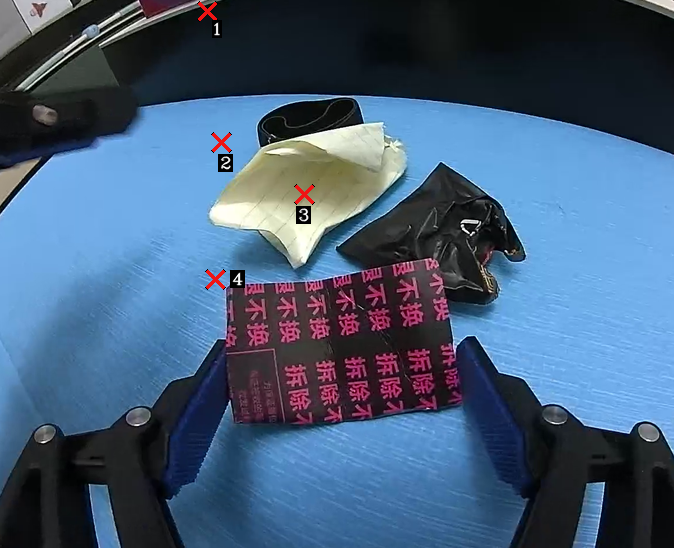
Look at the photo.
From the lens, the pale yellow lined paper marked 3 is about 0.152m away.
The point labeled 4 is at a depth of 0.167m.
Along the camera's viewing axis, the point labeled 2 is 0.242m out.
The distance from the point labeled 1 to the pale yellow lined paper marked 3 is 0.220m.
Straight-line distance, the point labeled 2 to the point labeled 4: 0.127m.
